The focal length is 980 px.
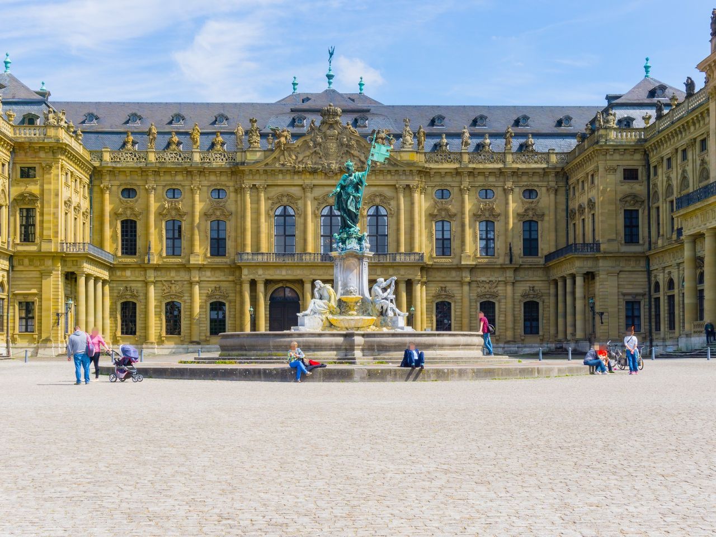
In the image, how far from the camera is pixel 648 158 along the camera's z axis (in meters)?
65.4

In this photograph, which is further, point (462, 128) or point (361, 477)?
point (462, 128)

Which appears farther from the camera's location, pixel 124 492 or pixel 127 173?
pixel 127 173

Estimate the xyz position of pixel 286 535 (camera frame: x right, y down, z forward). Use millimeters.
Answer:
(-618, 2296, 8438)

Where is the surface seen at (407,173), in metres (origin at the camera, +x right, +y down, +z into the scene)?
(3.70, -7.13, 73.38)

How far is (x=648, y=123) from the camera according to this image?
219 ft

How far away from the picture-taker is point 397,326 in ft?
127

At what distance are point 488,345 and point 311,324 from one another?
8978mm

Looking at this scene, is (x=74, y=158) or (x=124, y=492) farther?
(x=74, y=158)

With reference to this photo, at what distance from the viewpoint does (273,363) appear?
105 ft

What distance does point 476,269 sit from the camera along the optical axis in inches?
2950

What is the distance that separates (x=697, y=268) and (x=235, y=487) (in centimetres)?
4847

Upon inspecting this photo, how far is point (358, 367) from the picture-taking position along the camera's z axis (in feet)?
90.9

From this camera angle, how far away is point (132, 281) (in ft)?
243

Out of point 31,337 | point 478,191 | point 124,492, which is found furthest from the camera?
point 478,191

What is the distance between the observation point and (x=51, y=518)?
902 centimetres

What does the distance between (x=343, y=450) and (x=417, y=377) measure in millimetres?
15016

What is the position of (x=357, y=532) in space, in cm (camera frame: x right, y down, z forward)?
(-1, 230, 856)

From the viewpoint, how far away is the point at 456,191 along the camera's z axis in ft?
246

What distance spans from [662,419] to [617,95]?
211 feet

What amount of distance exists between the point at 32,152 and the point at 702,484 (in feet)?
196

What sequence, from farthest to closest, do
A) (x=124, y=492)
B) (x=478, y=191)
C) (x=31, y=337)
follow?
(x=478, y=191) > (x=31, y=337) > (x=124, y=492)

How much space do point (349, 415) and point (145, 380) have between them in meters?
14.1
